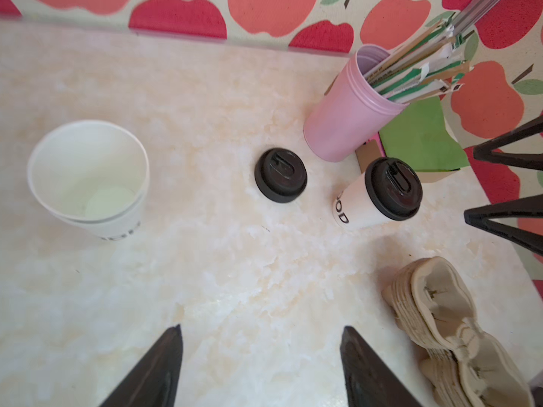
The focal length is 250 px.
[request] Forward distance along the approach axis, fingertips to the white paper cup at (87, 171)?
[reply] 19.5 centimeters
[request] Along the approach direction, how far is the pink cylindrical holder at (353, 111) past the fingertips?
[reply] 32.8 centimeters
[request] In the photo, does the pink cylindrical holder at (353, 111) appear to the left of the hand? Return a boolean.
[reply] false
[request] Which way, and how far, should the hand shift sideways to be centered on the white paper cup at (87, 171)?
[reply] left by 19.0 centimeters
